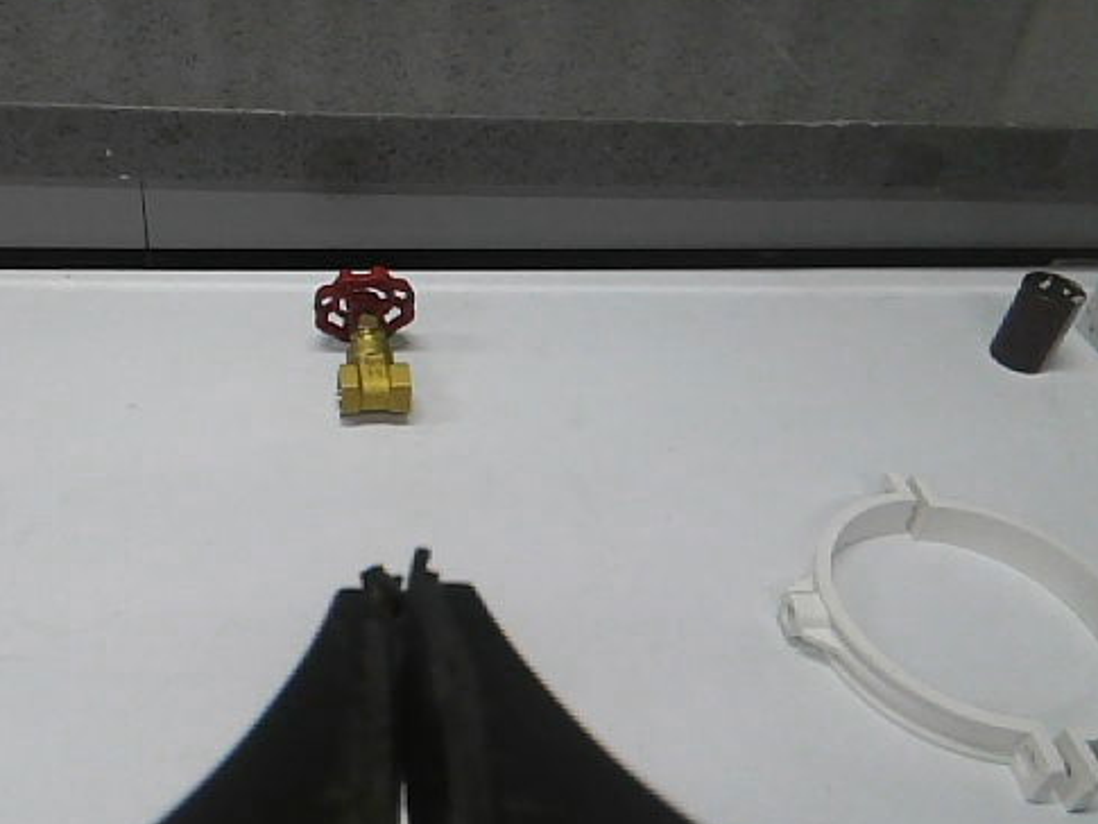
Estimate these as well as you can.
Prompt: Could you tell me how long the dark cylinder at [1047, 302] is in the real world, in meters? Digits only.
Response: 0.05

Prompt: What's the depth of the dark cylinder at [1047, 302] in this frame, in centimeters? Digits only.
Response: 57

